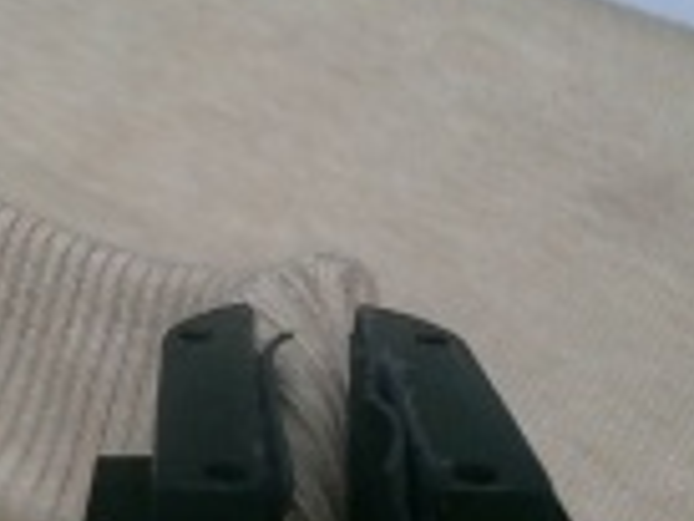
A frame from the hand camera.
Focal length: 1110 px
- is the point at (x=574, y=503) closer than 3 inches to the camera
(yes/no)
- No
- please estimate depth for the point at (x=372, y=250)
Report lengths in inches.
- Close to 7 inches.
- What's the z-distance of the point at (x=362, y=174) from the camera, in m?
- That's 0.18 metres.
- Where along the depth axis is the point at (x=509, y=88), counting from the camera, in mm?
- The point at (x=509, y=88) sits about 189 millimetres away.
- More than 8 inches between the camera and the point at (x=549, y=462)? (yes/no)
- No
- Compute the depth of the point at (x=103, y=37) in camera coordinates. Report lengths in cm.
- About 20 centimetres from the camera.
